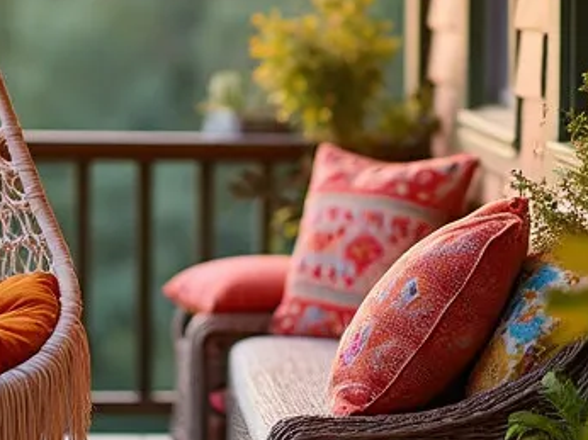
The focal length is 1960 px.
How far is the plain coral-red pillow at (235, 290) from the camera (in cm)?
510.2
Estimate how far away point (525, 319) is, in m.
3.547
